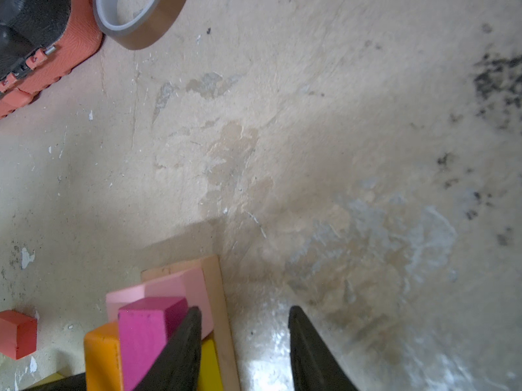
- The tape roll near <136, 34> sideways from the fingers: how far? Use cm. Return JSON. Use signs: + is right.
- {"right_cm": -7.3}
